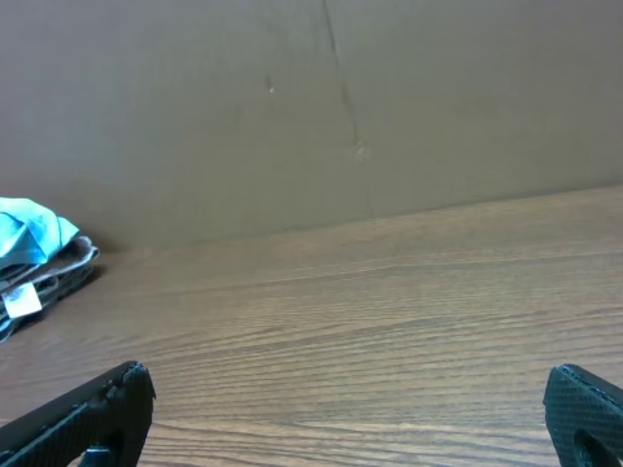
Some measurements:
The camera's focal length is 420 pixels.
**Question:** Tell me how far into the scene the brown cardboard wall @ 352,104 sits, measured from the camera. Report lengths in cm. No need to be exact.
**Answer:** approx. 57 centimetres

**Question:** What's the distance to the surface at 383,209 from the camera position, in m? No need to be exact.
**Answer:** approx. 0.64 metres

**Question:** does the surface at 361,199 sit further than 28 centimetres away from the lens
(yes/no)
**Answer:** yes

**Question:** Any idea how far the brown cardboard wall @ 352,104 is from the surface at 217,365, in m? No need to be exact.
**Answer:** approx. 0.37 metres

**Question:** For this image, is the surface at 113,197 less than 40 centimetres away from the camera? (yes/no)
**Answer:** no

